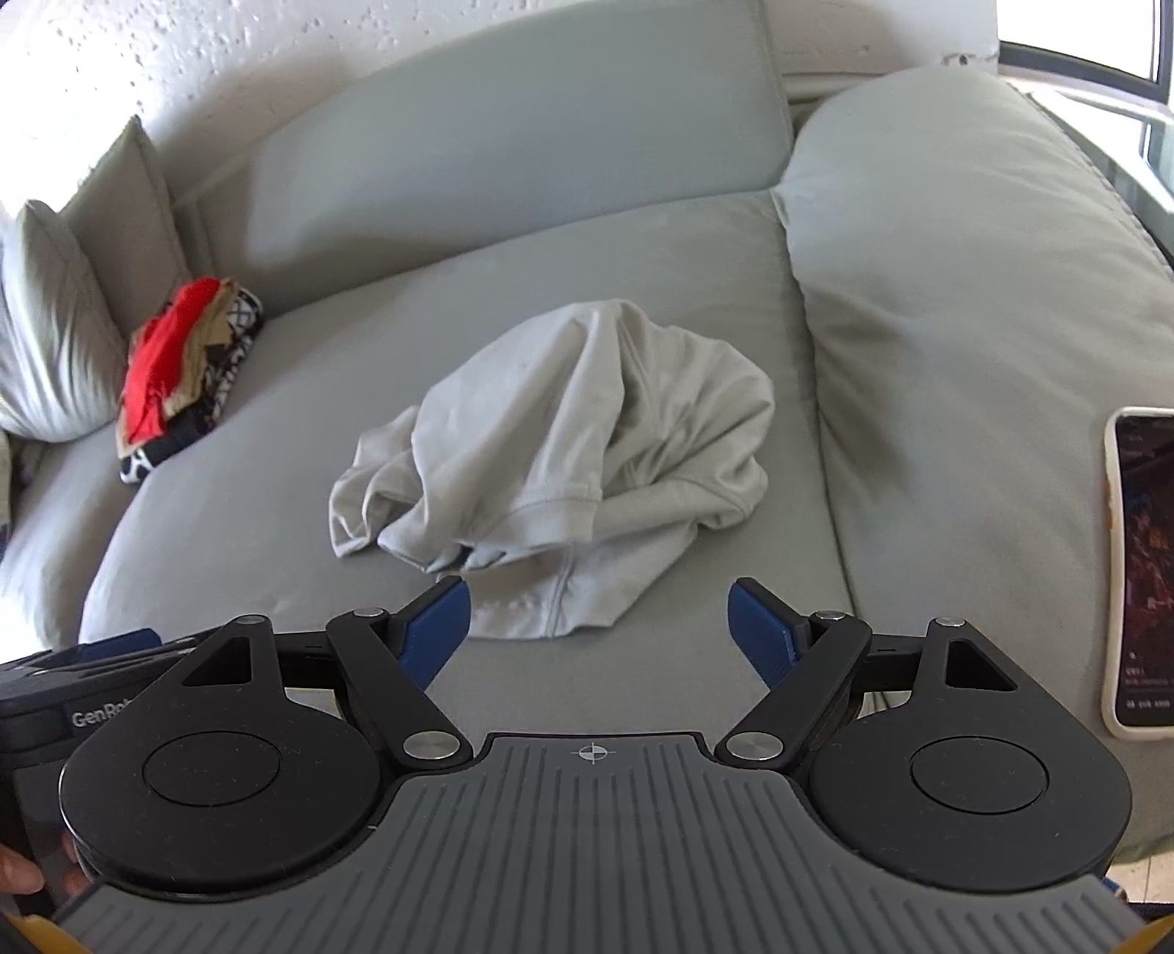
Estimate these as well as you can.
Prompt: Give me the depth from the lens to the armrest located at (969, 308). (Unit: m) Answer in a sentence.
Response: The depth of the armrest located at (969, 308) is 0.269 m.

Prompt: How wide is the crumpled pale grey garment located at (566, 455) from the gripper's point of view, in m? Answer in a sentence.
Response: The physical width of the crumpled pale grey garment located at (566, 455) comes out to 0.234 m.

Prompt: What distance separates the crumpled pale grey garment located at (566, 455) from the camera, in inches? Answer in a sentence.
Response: Along the camera's viewing axis, the crumpled pale grey garment located at (566, 455) is 10.1 in out.

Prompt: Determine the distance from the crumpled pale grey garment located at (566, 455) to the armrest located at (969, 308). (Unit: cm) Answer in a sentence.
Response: The distance separating the crumpled pale grey garment located at (566, 455) and the armrest located at (969, 308) is roughly 25.9 cm.

